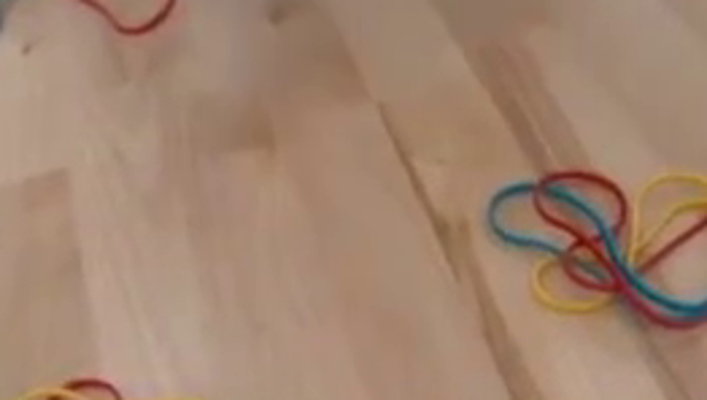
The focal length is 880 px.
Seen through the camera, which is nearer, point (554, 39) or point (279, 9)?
point (554, 39)

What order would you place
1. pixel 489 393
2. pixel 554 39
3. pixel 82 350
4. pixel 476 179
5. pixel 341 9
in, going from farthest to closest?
pixel 341 9, pixel 554 39, pixel 476 179, pixel 82 350, pixel 489 393

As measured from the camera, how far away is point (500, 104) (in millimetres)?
394

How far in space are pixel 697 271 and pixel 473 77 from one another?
5.20 inches

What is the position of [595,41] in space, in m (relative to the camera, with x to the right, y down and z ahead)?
(0.105, -0.068, 0.414)

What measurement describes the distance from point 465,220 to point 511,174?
3.0cm

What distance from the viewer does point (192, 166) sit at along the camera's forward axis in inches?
15.19

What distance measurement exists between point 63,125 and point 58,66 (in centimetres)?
4.4

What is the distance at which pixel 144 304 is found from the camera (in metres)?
0.339

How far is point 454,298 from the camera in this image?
33.0 centimetres

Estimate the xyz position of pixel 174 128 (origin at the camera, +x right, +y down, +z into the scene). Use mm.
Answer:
(-83, -32, 402)

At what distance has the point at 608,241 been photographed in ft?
1.101

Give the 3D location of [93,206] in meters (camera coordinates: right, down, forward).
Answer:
(-0.114, 0.003, 0.375)

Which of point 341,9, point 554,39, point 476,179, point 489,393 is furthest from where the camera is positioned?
point 341,9

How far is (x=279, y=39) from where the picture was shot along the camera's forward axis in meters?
0.437

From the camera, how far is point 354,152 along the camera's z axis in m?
0.383

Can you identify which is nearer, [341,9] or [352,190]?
[352,190]

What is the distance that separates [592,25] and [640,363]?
0.176 metres

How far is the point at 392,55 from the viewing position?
0.422 metres

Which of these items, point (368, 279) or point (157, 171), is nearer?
point (368, 279)

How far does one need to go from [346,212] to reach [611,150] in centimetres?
10.9

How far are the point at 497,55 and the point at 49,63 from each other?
219 millimetres

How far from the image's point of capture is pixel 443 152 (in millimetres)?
379
